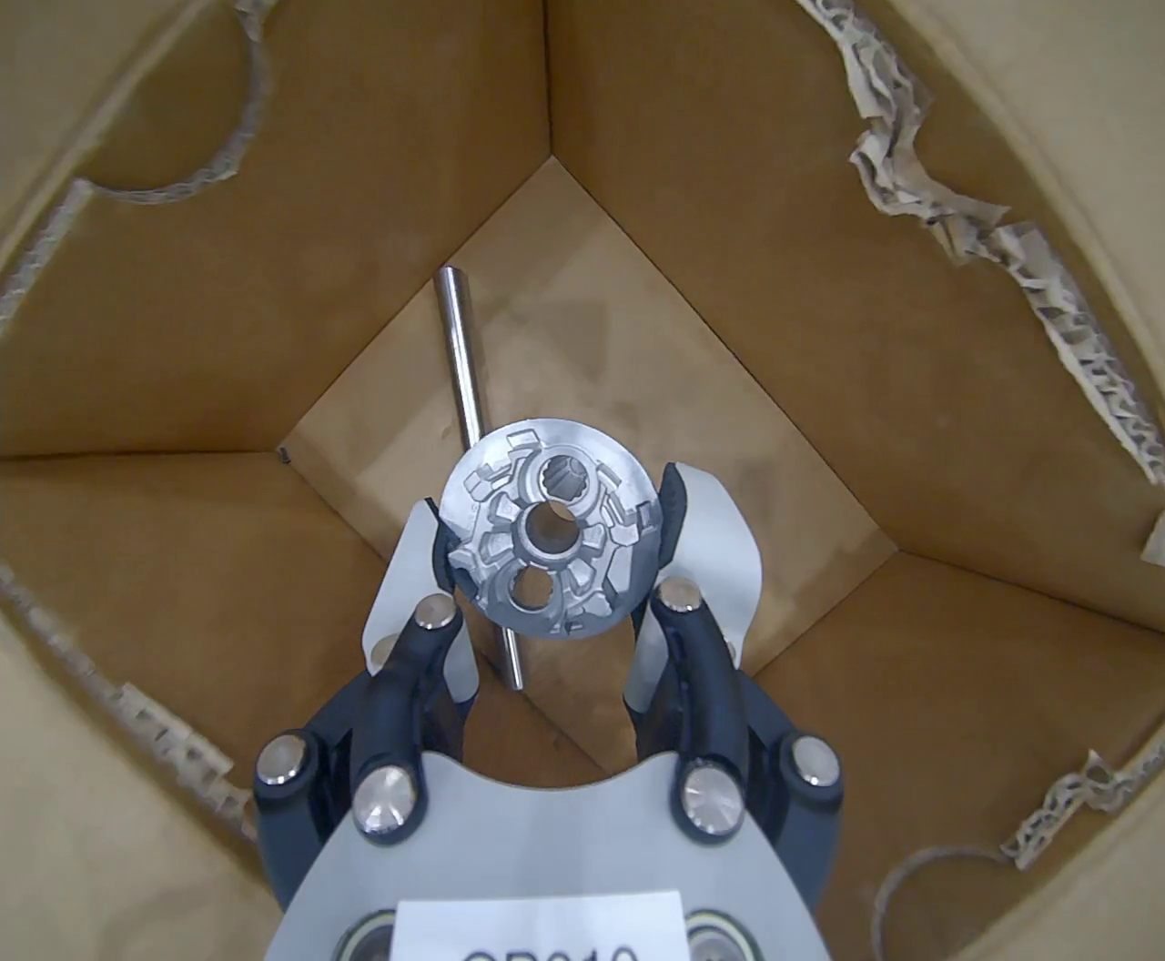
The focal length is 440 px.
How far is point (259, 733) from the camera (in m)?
0.13
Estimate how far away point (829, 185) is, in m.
0.11
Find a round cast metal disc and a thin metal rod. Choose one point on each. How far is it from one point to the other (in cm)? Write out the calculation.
Round cast metal disc: at (511, 572), depth ≈ 11.4 cm
Thin metal rod: at (459, 348), depth ≈ 22.5 cm
Difference in the image plane ≈ 9.9 cm
Depth difference = 22.5 - 11.4 = 11.1 cm
Straight-line distance = √(difference in the image plane² + depth difference²) = √(9.9² + 11.1²) = 14.9 cm
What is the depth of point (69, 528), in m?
0.12
